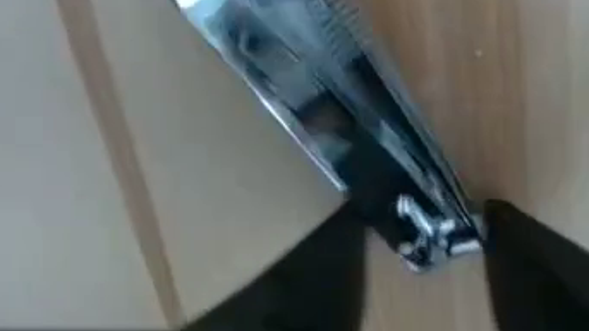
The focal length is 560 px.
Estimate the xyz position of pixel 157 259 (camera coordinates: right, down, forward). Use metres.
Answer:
(-0.024, 0.017, 0.104)

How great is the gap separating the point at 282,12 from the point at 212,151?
27 mm

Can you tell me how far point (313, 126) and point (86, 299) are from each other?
60 millimetres

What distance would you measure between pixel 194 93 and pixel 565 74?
0.056m

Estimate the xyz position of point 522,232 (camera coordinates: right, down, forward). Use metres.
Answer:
(0.036, 0.011, 0.084)

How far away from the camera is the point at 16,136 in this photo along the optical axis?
95 mm

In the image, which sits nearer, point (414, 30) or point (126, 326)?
point (414, 30)

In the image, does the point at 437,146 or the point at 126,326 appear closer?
the point at 437,146

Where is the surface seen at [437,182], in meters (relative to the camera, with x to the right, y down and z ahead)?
(0.022, 0.003, 0.084)

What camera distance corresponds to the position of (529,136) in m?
0.081

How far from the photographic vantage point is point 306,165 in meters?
0.091

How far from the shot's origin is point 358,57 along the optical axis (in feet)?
0.254

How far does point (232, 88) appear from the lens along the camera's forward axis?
3.40 inches

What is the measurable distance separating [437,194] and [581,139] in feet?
0.078

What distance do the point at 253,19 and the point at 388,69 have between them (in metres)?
0.020

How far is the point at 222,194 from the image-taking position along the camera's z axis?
95 millimetres

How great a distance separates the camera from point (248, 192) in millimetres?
94

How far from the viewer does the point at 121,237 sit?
0.340ft

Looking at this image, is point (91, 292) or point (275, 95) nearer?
point (275, 95)

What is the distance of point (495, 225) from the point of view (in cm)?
9.1

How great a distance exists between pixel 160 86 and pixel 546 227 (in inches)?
2.55
